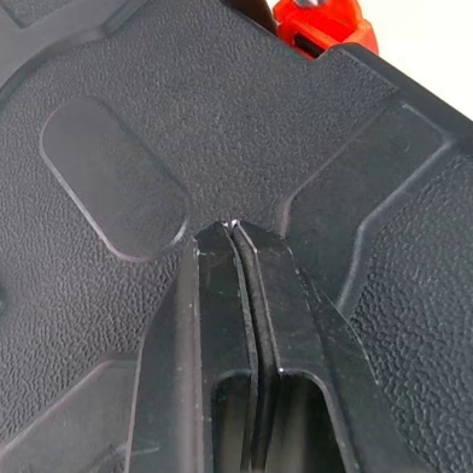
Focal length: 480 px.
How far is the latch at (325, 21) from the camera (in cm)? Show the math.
Real size ~ 2.2 cm
Opposite edges: (277, 23), (367, 20)
Apparent size = sqrt((367 - 277)**2 + (23 - 20)**2) = 90 px
Distance from the camera = focal length * real size / apparent size = 480 * 2.2 / 90 = 11.7 cm
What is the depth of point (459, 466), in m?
0.086
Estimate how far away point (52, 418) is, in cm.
10.5
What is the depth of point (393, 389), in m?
0.093
